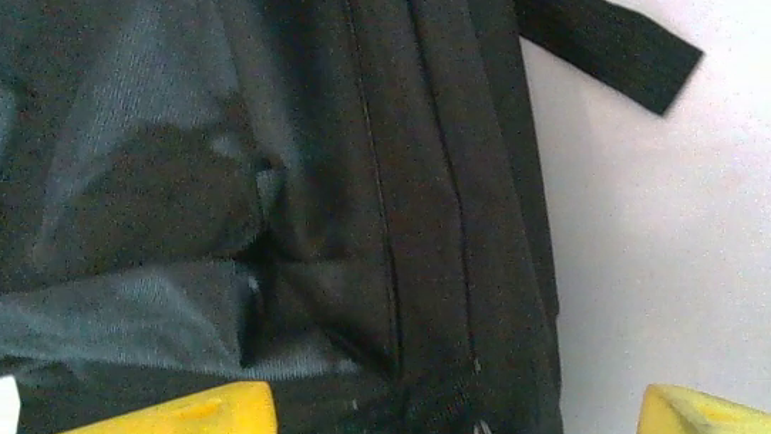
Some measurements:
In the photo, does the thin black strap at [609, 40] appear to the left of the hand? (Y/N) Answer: N.
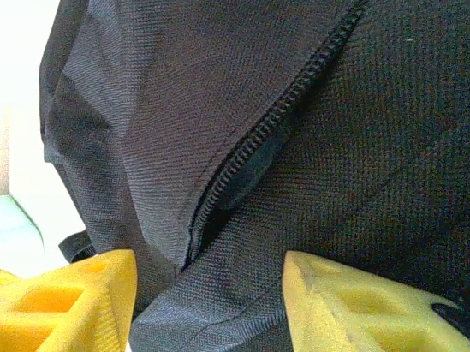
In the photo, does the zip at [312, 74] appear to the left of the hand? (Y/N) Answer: N.
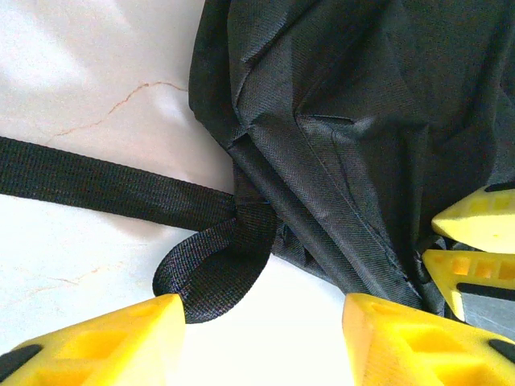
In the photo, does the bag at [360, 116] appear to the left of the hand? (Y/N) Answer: N.
